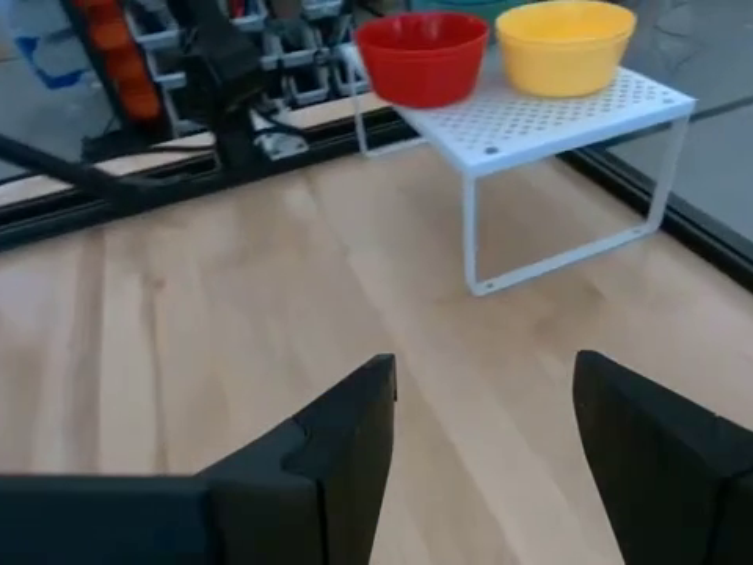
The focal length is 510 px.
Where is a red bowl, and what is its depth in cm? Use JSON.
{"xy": [418, 83], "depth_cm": 43.2}
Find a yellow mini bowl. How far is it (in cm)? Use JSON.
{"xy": [552, 41], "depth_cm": 40.3}
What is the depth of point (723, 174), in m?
2.120
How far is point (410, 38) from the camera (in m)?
0.479
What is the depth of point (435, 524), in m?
0.317
